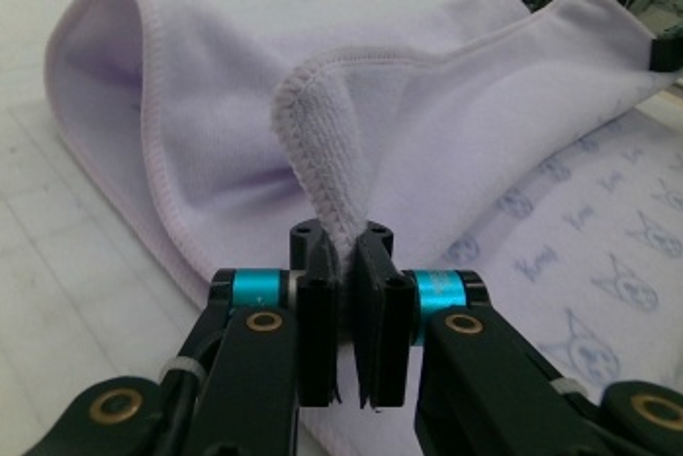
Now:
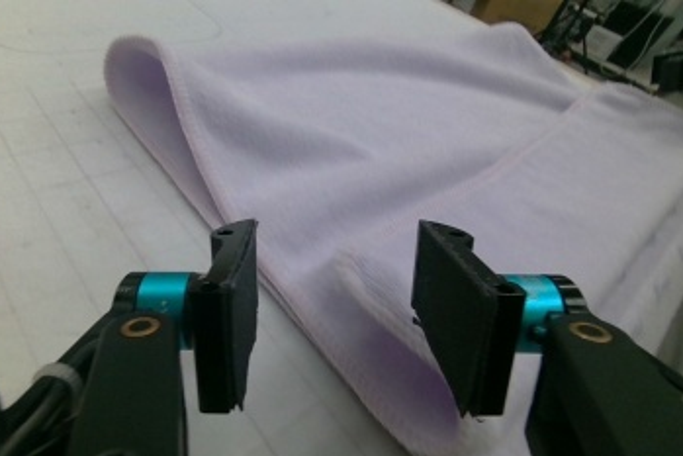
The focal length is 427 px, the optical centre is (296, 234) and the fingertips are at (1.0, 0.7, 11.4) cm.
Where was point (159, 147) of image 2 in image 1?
[118, 191]
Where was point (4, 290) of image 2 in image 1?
out of view
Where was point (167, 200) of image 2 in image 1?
[131, 261]
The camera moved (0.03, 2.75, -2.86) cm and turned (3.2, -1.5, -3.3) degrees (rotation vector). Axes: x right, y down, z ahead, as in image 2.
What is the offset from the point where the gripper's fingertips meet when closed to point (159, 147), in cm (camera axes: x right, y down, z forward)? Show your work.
Same point in image 1: (118, 191)
Lens distortion: small
Corrected for the turn = (118, 191) rotated by (-3.2, 1.5, 3.3) degrees = (134, 206)
Parallax in y = 206 - 147 = 59 px
Pixels from centre = 206 - 234 = -28 px
Depth = (focal length × move down - pixels from centre × move ahead) / parallax = (427 × 2.75 - (-28) × (-2.86)) / 59 = (1174.25 - 80.08) / 59 = 1094.17 / 59 = 18.5 cm
Right of the camera = (x - centre x) × depth / focal length = (159 - 296) × 18.5 / 427 = -5.9 cm
Down from the camera = (y - centre y) × depth / focal length = (147 - 234) × 18.5 / 427 = -3.8 cm
Offset = (right, down, depth) - fingertips = (-5.9, -3.8, 18.5) - (1.0, 0.7, 11.4) = (-6.9, -4.5, 7.1) cm
Would closing now pinch that exact spot? no
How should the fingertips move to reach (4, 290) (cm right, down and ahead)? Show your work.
Same point in image 1: out of view, so can't triangulate
Depth ≈ 12.6 cm
Right of the camera = (x - centre x) × depth / focal length = (4 - 296) × 12.6 / 427 = -8.6 cm
Down from the camera = (y - centre y) × depth / focal length = (290 - 234) × 12.6 / 427 = 1.7 cm
Offset = (right, down, depth) - fingertips = (-8.6, 1.7, 12.6) - (1.0, 0.7, 11.4) = (-9.6, 1.0, 1.2) cm
Would closing now pinch that exact spot? no
